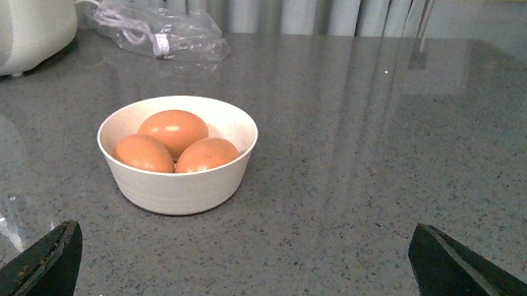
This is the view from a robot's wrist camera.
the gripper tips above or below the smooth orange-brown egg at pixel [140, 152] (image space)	Below.
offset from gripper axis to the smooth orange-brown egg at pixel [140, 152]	Left 2.1 in / down 3.1 in.
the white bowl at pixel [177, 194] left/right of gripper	Left.
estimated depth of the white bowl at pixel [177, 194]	10.7 in.
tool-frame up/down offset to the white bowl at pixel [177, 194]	Down 3.8 in.
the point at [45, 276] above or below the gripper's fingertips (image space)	Below.
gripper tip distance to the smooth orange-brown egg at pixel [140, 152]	7.7 in.
